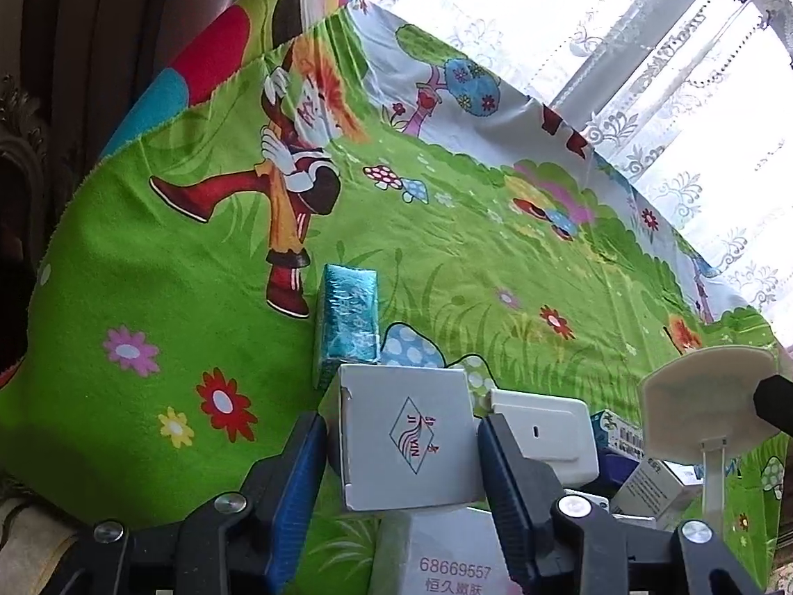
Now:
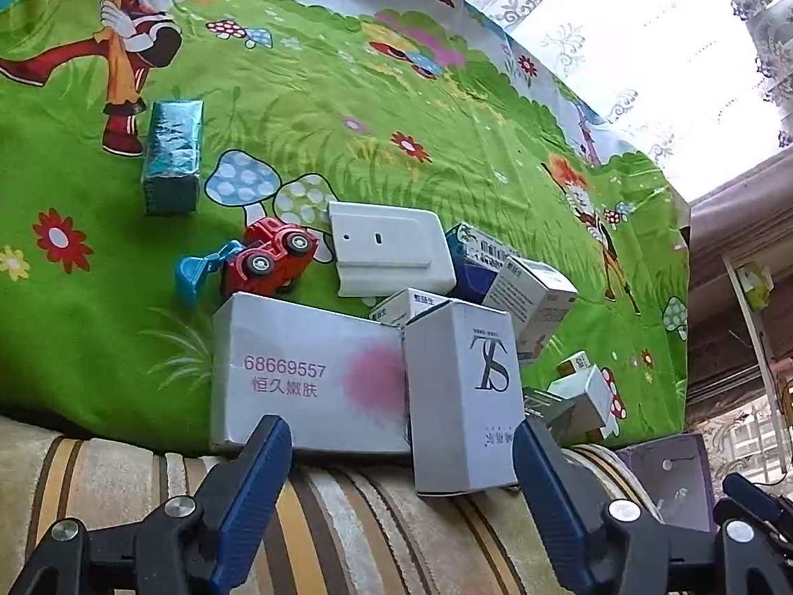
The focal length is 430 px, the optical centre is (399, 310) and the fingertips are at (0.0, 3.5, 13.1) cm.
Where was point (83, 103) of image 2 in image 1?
[247, 248]
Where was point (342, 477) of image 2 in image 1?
out of view
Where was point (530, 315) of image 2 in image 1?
[663, 508]
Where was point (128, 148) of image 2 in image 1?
[294, 307]
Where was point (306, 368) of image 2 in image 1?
[474, 570]
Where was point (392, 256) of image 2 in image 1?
[547, 449]
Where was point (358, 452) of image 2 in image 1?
out of view
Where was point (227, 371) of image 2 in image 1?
[402, 572]
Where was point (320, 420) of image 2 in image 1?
out of view
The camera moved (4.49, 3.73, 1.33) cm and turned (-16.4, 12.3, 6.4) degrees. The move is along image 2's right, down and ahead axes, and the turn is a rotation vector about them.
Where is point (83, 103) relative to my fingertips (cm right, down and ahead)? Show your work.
Same point in image 1: (247, 248)
Lens distortion: too large to triangulate
Depth: about 17.9 cm
Right of the camera: about -18.6 cm
Down from the camera: about -12.2 cm
Offset = (right, down, depth) - fingertips = (-18.6, -12.2, 17.9) - (0.0, 3.5, 13.1) = (-18.6, -15.7, 4.8) cm
If I closed now, would that point be between the fingertips? no
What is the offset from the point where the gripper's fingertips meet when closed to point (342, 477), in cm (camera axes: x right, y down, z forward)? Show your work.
Same point in image 1: out of view, so can't triangulate
Depth: about 18.0 cm
Right of the camera: about -2.5 cm
Down from the camera: about 7.4 cm
Offset = (right, down, depth) - fingertips = (-2.5, 7.4, 18.0) - (0.0, 3.5, 13.1) = (-2.5, 3.9, 4.9) cm
If I closed now, would that point be between the fingertips? no
